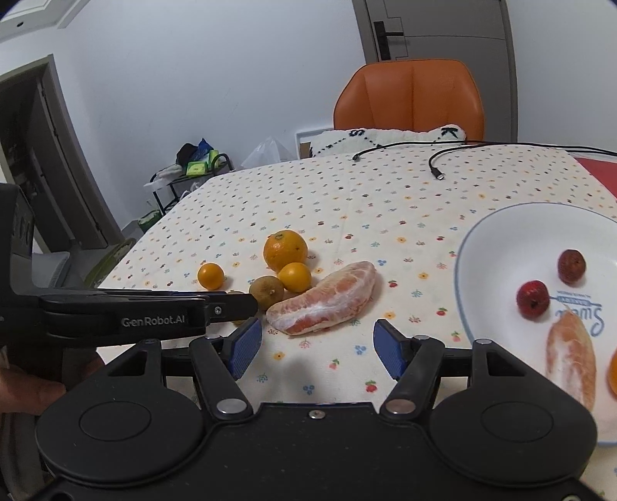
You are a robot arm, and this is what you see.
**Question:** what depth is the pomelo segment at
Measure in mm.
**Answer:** 192 mm.

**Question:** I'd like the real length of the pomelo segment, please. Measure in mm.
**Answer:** 81 mm.

